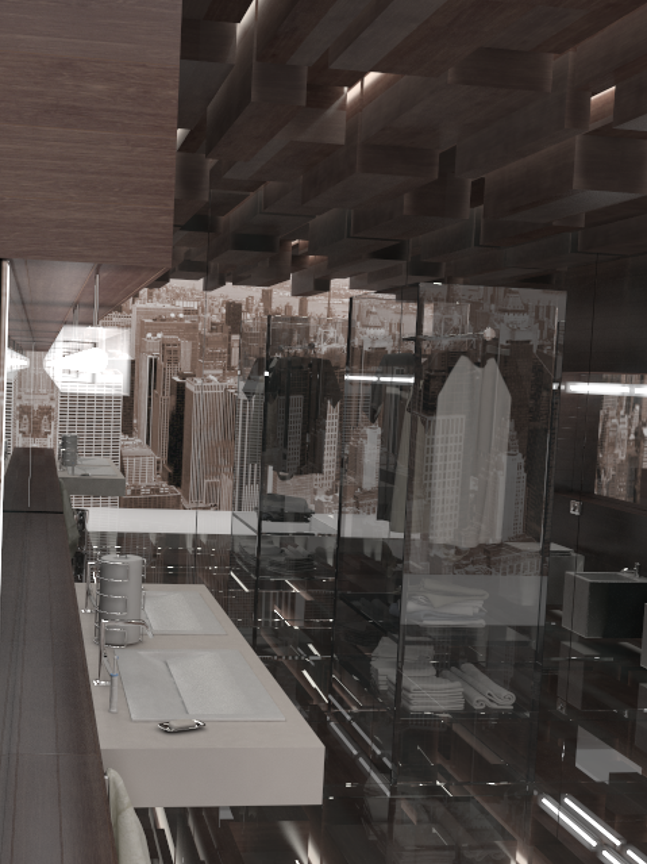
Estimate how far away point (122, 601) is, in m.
3.44
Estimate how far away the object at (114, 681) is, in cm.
279.2
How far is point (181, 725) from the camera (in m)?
2.68
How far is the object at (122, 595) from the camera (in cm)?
350.2
